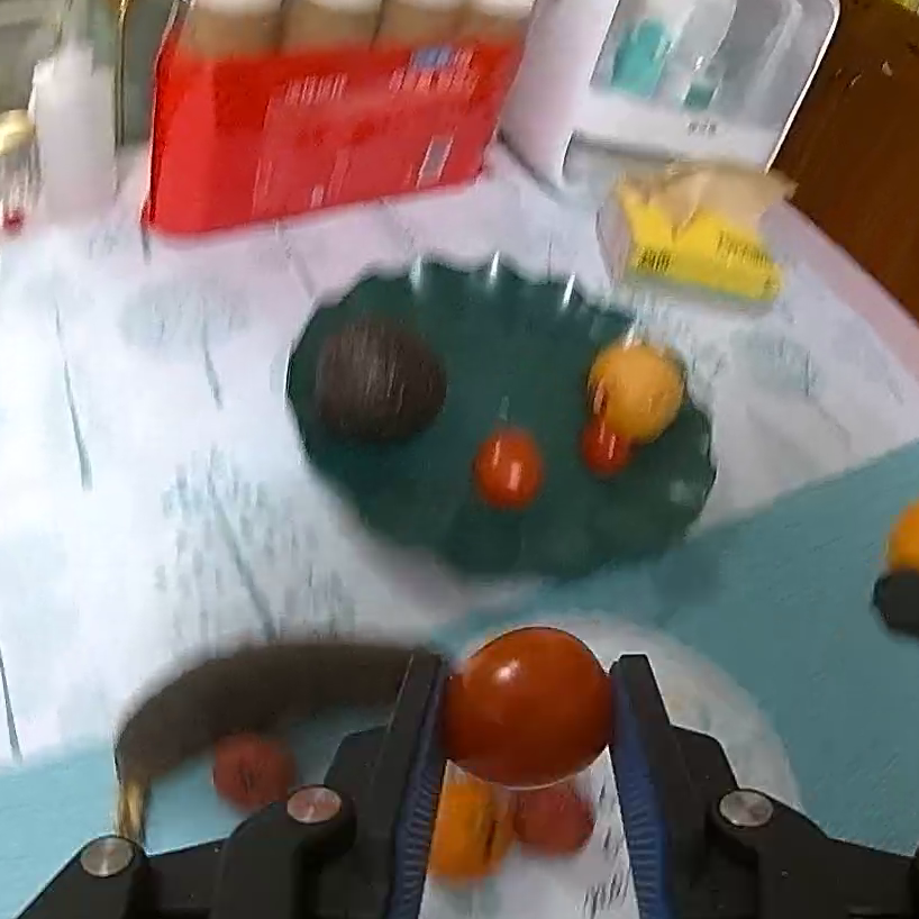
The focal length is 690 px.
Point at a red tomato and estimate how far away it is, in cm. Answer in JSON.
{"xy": [528, 720], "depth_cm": 10.6}
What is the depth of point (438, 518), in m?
0.327
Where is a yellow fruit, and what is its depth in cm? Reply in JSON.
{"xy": [637, 389], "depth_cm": 37.1}
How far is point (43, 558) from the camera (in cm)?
26.4
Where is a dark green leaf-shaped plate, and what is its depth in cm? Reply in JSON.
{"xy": [410, 484], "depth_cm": 33.9}
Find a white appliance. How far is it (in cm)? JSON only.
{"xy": [697, 46], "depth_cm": 52.5}
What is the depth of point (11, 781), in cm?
20.6
